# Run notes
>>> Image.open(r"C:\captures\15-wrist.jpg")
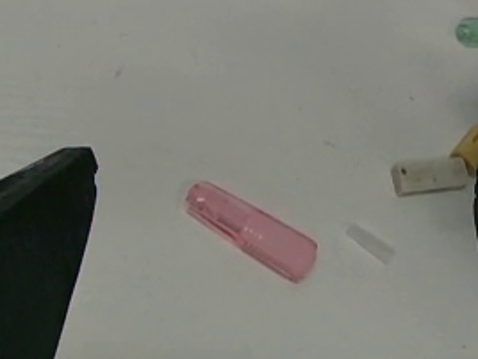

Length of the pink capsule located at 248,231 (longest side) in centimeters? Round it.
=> 9 cm.
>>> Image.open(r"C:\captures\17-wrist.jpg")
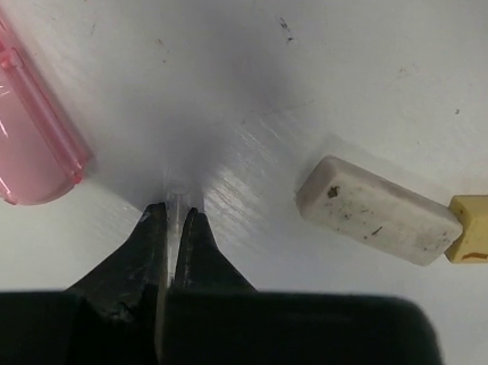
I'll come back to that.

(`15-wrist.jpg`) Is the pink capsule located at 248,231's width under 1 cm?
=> No.
